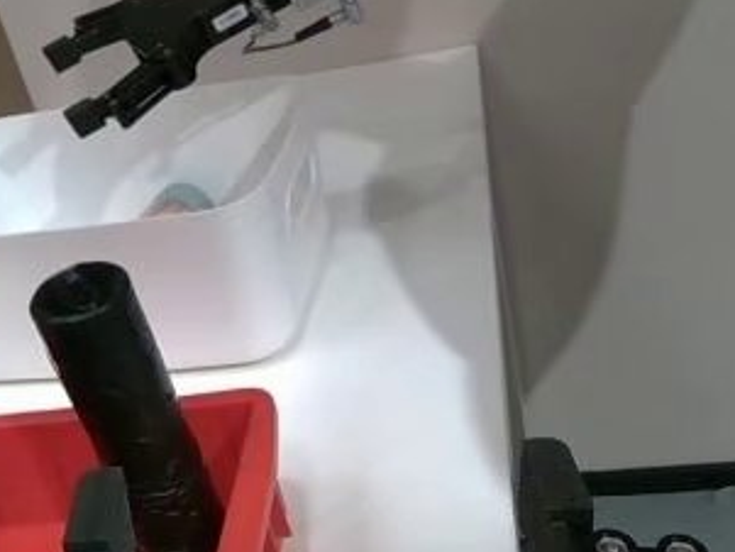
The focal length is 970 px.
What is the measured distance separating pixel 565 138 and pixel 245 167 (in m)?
0.445

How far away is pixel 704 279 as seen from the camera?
3.758ft

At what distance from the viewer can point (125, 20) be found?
1.792 feet

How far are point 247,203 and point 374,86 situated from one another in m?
0.454

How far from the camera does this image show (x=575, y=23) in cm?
97.9

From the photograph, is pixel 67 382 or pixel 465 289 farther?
pixel 465 289

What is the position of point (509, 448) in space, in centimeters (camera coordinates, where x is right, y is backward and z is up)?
(7.2, -51.7, -8.8)

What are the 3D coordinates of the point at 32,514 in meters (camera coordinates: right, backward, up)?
(-0.175, -0.504, -0.124)

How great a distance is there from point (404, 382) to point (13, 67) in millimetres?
673

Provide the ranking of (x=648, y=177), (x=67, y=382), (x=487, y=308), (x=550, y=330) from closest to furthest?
(x=67, y=382) < (x=487, y=308) < (x=648, y=177) < (x=550, y=330)

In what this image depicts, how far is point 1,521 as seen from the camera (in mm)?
507

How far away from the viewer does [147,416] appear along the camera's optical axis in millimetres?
398

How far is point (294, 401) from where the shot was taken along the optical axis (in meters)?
0.573

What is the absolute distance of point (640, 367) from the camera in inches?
47.97

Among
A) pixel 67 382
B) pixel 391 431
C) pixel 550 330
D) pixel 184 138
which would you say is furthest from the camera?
pixel 550 330

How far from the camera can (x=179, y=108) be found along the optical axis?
717mm

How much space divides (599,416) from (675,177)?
13.53 inches

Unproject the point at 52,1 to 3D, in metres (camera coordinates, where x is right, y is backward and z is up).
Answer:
(-0.338, -0.984, 0.294)

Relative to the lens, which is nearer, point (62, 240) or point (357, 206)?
point (62, 240)

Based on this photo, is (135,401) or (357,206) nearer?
(135,401)

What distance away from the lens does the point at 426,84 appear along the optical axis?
3.097ft

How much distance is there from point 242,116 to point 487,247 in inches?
8.09

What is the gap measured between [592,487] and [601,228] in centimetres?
40.1
